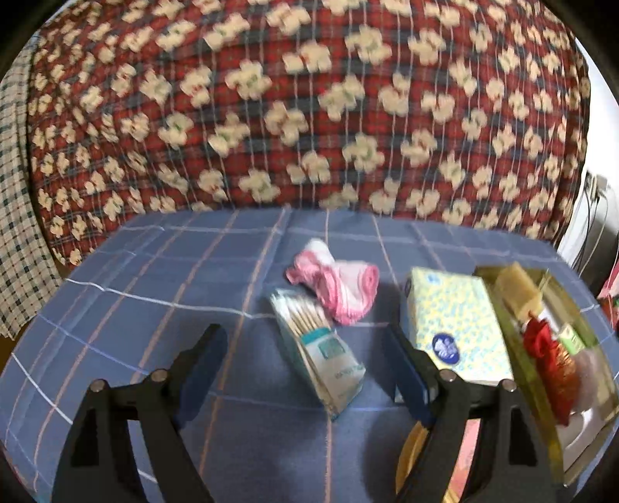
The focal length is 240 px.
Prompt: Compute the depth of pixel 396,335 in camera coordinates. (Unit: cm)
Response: 9.8

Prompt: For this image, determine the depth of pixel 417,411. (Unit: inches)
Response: 2.6

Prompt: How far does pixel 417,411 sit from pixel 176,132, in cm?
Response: 49.2

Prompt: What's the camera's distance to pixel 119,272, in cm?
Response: 28.3

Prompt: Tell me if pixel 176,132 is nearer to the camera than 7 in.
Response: nope

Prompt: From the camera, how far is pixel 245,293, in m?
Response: 0.262

